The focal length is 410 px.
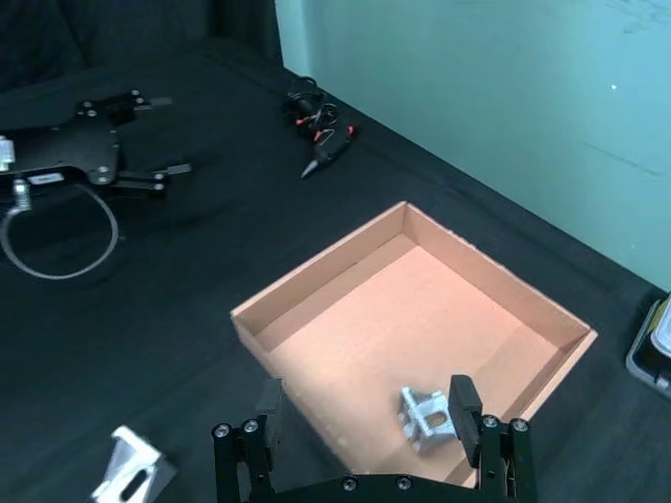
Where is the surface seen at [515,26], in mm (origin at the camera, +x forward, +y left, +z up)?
(636, -280, 351)

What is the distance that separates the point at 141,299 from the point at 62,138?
0.484 feet

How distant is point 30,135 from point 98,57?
1.648 feet

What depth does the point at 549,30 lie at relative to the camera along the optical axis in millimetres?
600

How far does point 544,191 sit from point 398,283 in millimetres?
490

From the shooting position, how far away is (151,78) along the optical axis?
64.7cm

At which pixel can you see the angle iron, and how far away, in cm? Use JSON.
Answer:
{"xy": [421, 419], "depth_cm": 26.7}

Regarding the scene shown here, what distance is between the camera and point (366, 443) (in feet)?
0.96

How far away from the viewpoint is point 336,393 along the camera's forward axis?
0.32 metres

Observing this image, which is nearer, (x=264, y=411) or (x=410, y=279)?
(x=264, y=411)

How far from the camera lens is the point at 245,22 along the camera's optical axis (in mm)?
928

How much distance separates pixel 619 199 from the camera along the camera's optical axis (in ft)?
2.11

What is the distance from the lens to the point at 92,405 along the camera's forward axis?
31.1 centimetres

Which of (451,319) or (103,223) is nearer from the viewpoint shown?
(451,319)

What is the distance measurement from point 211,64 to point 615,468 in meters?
0.73

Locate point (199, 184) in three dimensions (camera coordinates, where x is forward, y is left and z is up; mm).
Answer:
(481, 157, 79)

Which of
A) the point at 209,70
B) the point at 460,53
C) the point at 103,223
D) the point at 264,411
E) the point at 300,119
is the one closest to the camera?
the point at 264,411

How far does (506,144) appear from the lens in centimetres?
74.9
